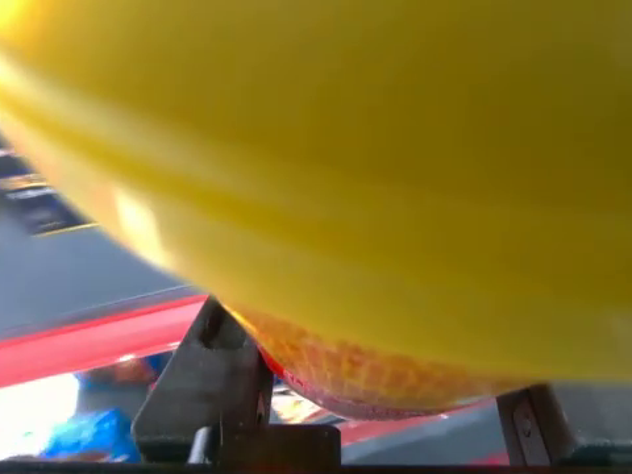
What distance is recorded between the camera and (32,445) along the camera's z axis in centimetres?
55.3

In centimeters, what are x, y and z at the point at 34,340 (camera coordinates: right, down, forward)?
(-20.7, 7.6, 32.6)

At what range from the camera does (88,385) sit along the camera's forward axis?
647 millimetres

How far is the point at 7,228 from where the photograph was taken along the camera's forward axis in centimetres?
38.2

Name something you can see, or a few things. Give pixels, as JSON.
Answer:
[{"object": "yellow-lidded can", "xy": [379, 171]}]

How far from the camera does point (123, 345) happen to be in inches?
13.66

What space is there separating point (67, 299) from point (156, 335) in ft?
0.24

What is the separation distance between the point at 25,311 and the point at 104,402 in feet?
1.19

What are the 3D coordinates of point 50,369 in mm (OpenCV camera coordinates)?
(-206, 103, 343)

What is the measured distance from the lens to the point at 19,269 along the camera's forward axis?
0.36 m

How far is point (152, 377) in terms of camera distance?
656 millimetres

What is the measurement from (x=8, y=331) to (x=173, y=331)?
0.12m

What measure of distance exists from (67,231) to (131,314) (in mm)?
105

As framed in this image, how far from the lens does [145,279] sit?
353 millimetres

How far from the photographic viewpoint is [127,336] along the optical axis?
34.4 centimetres
